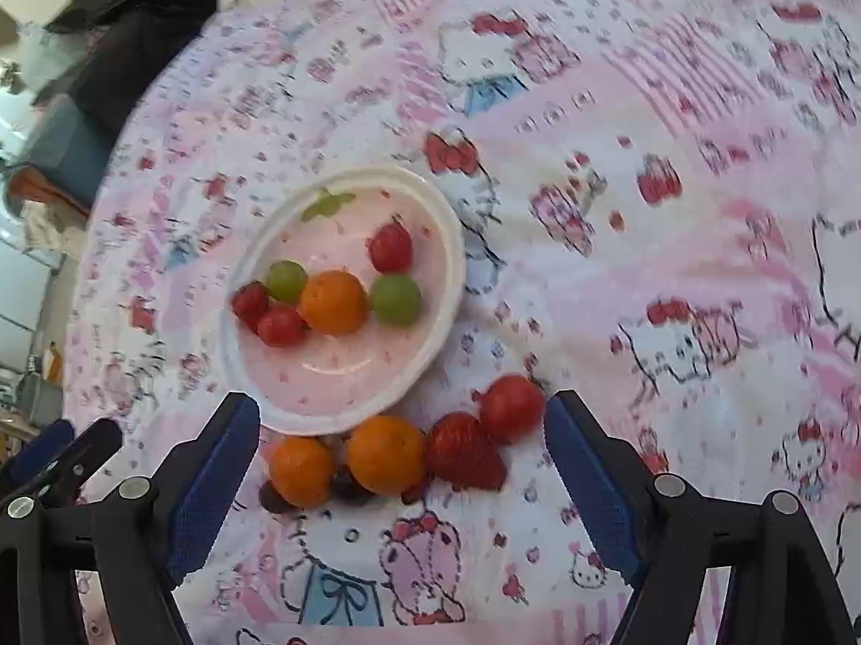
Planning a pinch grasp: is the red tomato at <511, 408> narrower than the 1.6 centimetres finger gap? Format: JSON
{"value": false}
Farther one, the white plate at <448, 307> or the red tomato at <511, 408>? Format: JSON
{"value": "white plate"}
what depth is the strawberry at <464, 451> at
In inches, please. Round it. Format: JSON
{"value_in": 8}
